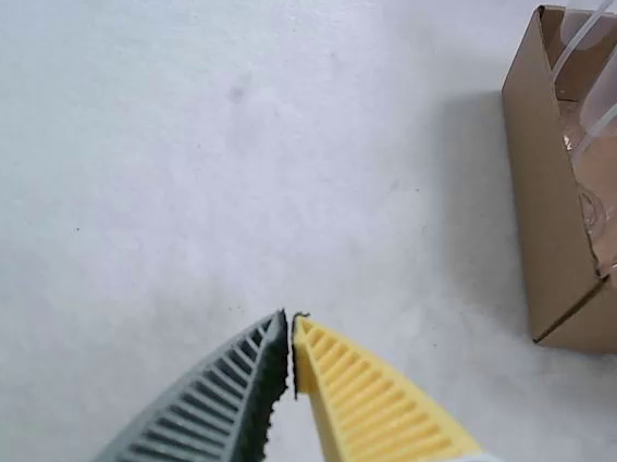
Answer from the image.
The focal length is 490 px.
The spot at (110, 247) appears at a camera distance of 20.7cm.
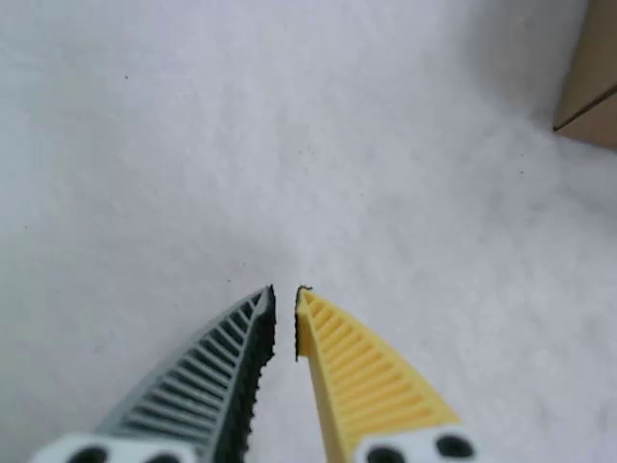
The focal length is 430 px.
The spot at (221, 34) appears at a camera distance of 18.0cm.
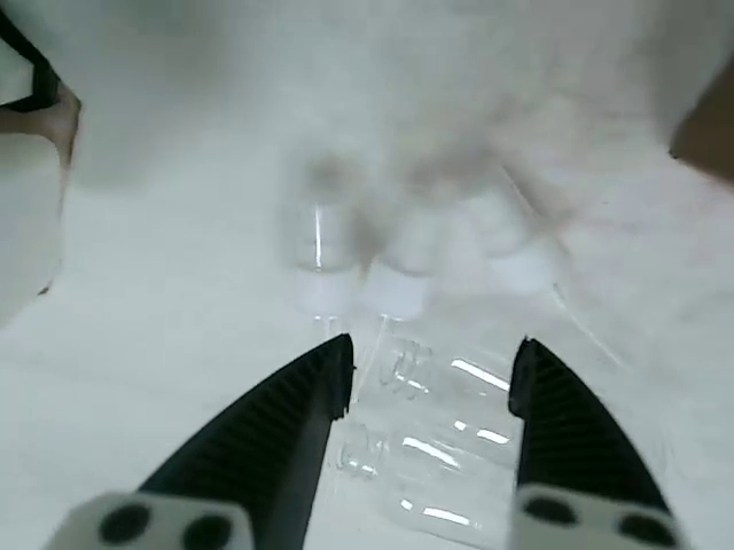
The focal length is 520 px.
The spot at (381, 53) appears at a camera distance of 15.5cm.
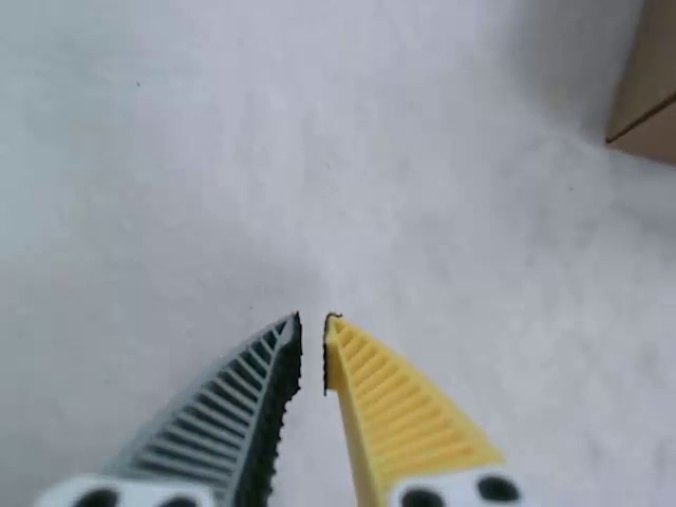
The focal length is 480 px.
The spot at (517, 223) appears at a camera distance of 16.1cm.
